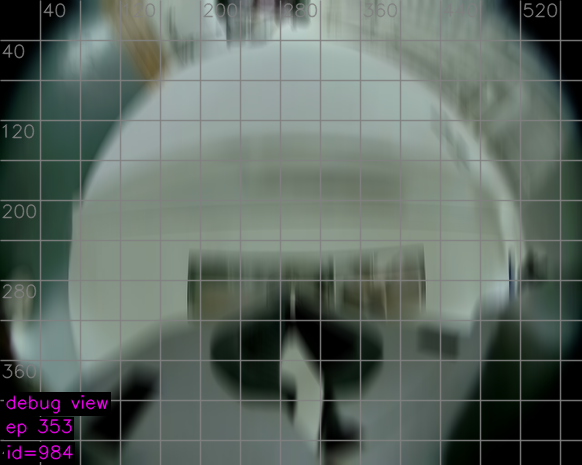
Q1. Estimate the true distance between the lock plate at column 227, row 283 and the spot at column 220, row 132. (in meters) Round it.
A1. 0.23m

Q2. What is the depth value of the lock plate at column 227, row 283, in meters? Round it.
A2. 0.15m

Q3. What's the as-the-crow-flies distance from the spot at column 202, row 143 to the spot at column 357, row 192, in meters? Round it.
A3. 0.25m

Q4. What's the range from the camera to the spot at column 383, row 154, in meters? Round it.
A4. 0.17m

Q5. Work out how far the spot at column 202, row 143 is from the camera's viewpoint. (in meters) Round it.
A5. 0.18m

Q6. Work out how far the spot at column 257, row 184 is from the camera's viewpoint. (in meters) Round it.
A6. 0.17m

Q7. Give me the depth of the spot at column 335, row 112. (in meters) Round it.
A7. 0.21m

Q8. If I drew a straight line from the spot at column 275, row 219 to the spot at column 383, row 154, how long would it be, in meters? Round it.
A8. 0.19m

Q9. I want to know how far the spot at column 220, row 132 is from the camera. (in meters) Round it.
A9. 0.19m

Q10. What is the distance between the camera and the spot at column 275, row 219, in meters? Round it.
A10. 0.17m

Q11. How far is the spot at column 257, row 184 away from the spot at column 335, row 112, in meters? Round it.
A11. 0.21m

